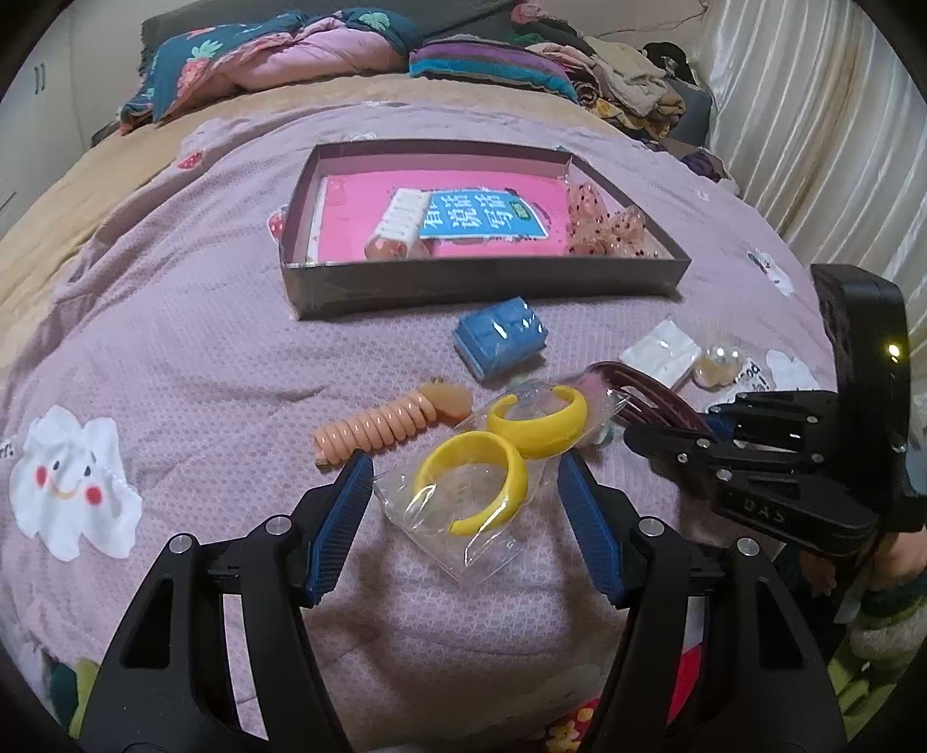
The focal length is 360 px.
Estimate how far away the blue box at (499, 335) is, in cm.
20.1
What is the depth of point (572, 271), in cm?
21.8
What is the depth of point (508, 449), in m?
0.10
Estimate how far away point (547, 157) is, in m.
0.37
